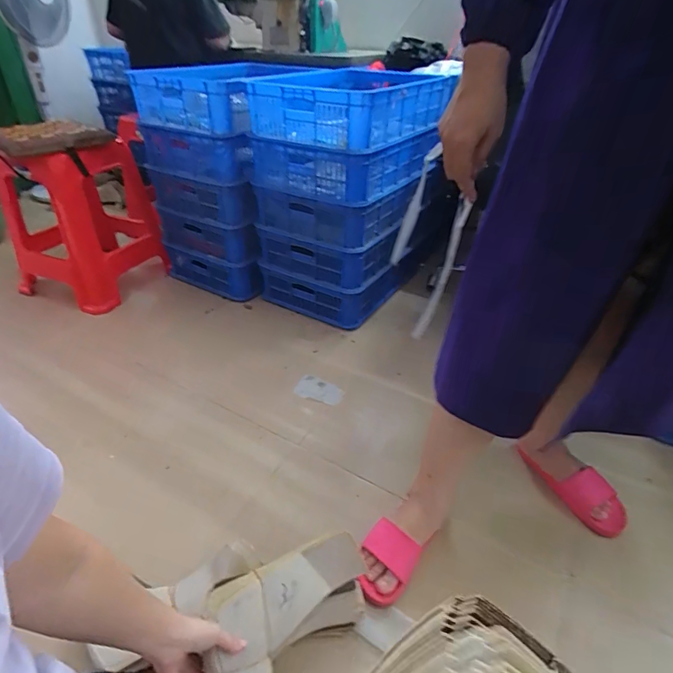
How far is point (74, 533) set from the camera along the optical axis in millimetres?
374

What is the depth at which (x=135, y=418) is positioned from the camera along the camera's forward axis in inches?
43.19

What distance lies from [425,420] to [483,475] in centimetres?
18.8

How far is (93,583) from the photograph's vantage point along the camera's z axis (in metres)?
0.389

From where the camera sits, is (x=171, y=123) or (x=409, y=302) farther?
(x=409, y=302)

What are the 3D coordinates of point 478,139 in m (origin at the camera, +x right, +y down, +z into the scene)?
(0.175, -0.243, 0.535)

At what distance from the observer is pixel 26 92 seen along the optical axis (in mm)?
2162

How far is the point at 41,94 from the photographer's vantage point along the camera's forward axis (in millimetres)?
2184

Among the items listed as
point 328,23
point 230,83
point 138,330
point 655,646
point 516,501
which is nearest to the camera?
point 655,646

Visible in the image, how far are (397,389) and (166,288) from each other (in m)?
1.010

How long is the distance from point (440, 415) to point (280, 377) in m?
0.458

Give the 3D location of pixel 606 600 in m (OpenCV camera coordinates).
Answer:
(0.483, 0.473, 0.785)

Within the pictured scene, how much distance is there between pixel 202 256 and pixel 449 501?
3.788 feet

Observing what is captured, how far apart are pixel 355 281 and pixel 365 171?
1.062 feet

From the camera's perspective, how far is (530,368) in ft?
2.247

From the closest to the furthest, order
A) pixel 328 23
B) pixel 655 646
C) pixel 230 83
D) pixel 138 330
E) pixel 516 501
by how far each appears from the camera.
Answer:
pixel 655 646
pixel 516 501
pixel 230 83
pixel 138 330
pixel 328 23

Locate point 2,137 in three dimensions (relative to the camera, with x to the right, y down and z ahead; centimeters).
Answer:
(-96.9, -57.6, 124.1)

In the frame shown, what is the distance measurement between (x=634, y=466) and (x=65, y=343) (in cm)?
160.8

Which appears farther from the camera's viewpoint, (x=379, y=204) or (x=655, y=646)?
(x=379, y=204)

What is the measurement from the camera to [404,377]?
1236 millimetres

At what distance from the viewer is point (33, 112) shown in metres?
2.232

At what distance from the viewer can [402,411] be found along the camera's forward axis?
1.139 m

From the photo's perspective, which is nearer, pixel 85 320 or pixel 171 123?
pixel 171 123
